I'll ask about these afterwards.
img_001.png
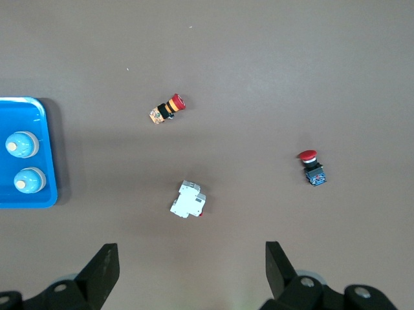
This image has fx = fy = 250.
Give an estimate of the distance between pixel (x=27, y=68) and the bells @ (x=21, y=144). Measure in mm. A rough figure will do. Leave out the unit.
175
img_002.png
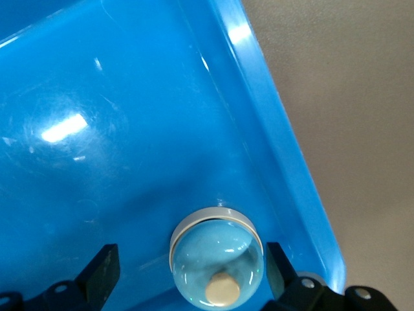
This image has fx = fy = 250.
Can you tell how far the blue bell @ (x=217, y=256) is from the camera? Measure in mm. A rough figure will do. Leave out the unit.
148
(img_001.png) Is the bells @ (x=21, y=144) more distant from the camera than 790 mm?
no
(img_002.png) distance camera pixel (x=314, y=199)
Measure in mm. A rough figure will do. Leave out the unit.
145
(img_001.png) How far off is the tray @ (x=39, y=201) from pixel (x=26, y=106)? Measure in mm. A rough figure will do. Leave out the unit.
229
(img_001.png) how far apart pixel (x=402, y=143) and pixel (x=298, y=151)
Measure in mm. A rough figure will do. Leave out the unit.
237
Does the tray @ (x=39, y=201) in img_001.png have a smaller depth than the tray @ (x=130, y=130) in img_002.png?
no
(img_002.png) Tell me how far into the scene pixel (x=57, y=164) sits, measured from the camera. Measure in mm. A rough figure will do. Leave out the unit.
158
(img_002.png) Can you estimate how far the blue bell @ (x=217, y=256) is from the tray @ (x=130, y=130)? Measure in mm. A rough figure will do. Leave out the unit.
93
